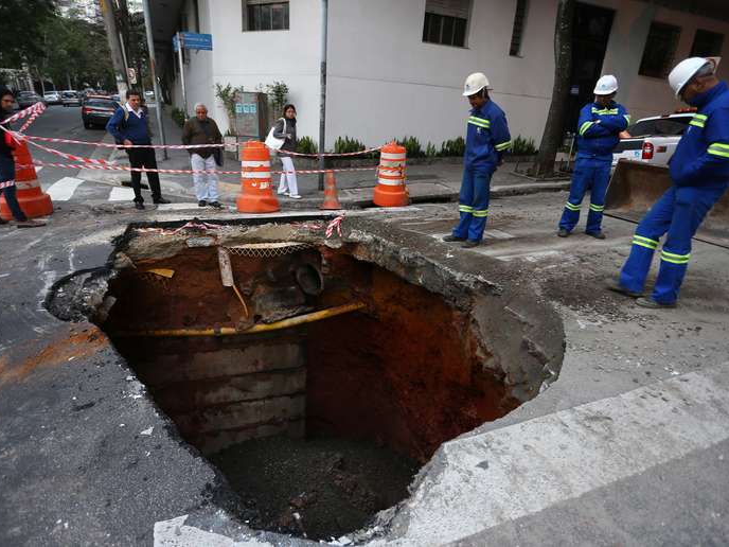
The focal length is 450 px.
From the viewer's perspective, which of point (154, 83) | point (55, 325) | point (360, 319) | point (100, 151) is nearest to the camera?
point (55, 325)

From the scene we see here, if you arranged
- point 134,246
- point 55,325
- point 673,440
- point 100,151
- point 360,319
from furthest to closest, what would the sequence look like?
1. point 100,151
2. point 360,319
3. point 134,246
4. point 55,325
5. point 673,440

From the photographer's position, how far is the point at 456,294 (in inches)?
189

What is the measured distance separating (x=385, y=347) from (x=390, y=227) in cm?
180

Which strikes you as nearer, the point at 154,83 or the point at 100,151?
the point at 154,83

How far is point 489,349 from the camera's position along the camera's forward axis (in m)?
4.32

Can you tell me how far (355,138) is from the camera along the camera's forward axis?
1188 centimetres

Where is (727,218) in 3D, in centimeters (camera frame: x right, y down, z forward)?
(473, -71, 590)

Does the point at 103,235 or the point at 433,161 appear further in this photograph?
the point at 433,161

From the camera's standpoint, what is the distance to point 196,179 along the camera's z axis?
25.2 feet

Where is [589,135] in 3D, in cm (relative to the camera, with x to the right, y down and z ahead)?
(278, -171, 557)

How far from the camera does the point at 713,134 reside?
3571mm

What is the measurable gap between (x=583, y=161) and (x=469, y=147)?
159cm

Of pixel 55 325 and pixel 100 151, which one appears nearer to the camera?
pixel 55 325

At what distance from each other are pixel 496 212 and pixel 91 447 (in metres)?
6.96

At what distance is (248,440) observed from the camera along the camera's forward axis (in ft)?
24.2

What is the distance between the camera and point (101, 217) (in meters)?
6.77

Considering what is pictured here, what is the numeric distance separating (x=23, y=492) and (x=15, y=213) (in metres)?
5.75

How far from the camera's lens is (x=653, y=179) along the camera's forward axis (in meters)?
6.57

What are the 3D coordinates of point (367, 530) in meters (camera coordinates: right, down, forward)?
(0.01, 1.12, 1.96)

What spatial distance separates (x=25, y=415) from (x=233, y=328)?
12.3ft

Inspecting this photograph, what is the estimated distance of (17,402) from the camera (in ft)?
8.98

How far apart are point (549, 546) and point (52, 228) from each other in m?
6.99
